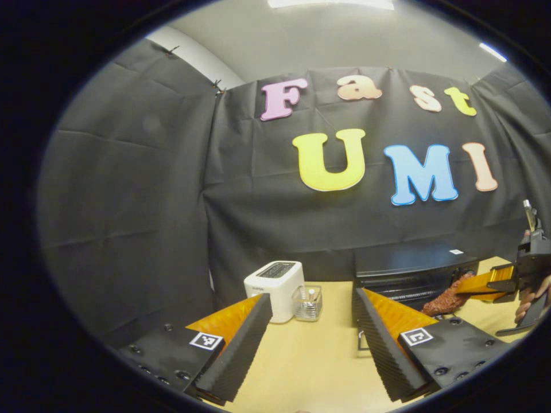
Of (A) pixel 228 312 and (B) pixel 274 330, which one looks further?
(B) pixel 274 330

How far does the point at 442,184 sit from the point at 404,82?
80.5cm

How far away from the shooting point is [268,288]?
0.46m

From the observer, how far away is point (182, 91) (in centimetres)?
89.7

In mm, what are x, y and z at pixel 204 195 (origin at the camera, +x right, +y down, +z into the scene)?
(-392, -69, 946)

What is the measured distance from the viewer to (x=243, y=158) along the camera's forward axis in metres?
0.96

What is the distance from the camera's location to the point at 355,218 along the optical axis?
749 millimetres

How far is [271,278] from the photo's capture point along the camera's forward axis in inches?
19.65

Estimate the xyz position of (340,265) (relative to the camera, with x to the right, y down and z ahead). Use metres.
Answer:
(0.287, 0.311, 0.759)

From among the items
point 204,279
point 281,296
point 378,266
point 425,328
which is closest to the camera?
point 425,328

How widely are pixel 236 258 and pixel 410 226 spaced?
0.88 metres

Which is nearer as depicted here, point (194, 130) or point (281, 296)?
point (281, 296)

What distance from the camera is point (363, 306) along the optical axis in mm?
105

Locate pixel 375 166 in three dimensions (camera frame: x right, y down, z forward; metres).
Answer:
(0.450, -0.212, 0.729)

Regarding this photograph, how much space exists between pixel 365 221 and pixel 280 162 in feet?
1.69

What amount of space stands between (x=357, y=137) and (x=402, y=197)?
0.39 m

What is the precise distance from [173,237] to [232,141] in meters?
0.68

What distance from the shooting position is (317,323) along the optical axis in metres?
0.44

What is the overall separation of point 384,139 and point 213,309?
131.7cm

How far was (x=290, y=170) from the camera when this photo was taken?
0.86 meters

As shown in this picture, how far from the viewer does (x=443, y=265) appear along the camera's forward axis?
0.28 m

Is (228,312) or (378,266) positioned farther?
(378,266)

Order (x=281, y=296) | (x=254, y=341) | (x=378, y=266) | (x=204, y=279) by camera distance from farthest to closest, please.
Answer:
(x=204, y=279) → (x=281, y=296) → (x=378, y=266) → (x=254, y=341)
